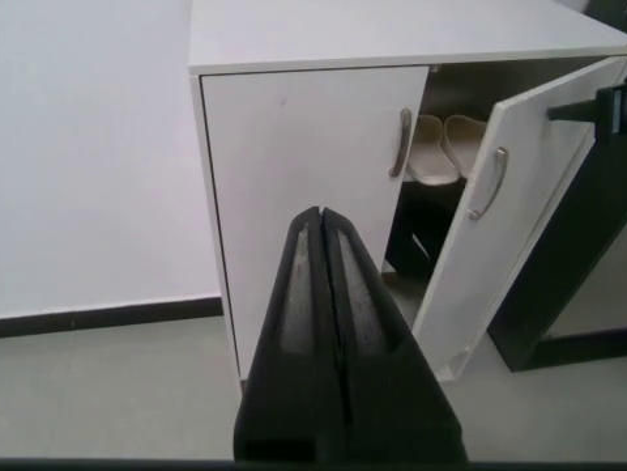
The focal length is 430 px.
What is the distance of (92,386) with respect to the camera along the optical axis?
41.88 inches

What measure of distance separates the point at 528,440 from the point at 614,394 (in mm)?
304

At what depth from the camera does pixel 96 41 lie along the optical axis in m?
0.700

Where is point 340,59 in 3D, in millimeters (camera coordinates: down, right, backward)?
(-194, 28, -477)

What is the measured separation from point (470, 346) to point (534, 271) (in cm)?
23.1

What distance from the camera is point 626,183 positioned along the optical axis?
30.99 inches

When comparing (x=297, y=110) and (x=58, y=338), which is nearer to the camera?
(x=297, y=110)

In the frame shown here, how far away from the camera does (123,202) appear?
91.8 centimetres

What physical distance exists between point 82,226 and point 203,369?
18.73 inches

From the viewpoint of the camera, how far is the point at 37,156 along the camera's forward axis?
80.9 cm

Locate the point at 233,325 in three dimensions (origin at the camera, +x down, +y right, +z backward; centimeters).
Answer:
(16.2, -14.7, -76.4)

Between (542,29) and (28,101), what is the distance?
2.731 ft

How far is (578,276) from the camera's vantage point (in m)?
0.909

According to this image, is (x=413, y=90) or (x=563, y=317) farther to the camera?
(x=563, y=317)

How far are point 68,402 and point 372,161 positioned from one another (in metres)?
0.978

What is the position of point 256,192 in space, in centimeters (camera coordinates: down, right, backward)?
(-5.7, -7.8, -57.8)

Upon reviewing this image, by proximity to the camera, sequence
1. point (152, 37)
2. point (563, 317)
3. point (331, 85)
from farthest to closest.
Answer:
1. point (563, 317)
2. point (152, 37)
3. point (331, 85)

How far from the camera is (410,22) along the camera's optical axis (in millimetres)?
571

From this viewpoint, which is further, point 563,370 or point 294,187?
point 563,370

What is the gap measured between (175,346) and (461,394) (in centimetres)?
77.6

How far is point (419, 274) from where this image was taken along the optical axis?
0.865 meters

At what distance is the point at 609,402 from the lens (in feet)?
3.818

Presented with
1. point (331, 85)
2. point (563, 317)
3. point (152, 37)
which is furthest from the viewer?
point (563, 317)
